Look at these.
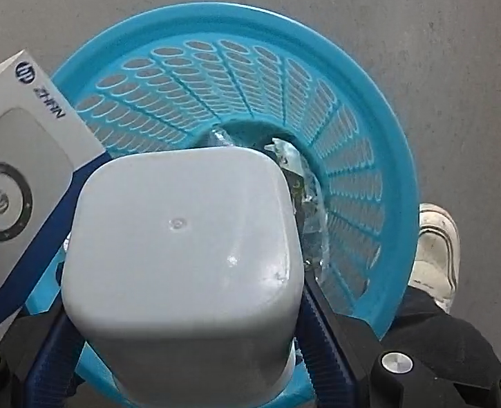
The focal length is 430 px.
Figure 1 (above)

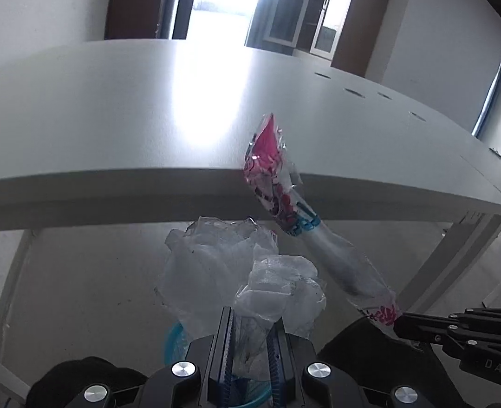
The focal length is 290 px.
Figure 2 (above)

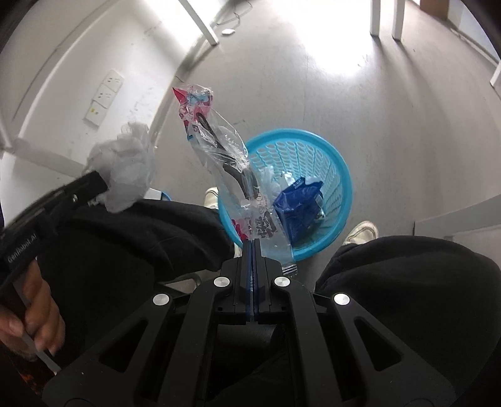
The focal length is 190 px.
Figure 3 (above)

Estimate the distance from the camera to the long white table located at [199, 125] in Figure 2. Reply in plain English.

The depth is 26.4 cm.

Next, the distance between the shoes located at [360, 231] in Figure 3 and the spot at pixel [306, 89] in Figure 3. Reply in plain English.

Close to 57.7 cm.

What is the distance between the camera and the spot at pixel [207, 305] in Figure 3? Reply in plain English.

Depth: 6.3 cm.

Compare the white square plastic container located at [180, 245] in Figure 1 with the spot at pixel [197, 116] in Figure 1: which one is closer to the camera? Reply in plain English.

The nearer one is the white square plastic container located at [180, 245] in Figure 1.

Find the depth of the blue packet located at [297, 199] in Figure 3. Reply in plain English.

The camera is 42.8 cm from the blue packet located at [297, 199] in Figure 3.

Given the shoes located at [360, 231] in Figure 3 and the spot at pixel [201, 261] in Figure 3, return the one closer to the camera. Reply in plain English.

The closer one is the spot at pixel [201, 261] in Figure 3.

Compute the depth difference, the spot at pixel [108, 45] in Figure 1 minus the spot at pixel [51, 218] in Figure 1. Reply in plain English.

8.6 cm more distance.

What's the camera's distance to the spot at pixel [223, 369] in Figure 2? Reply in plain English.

Roughly 7.9 cm.

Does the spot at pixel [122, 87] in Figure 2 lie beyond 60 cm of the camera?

no

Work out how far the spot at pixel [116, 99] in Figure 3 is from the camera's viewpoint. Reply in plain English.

60.4 cm, roughly.

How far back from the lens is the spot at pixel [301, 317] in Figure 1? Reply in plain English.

Somewhere near 10.6 cm.

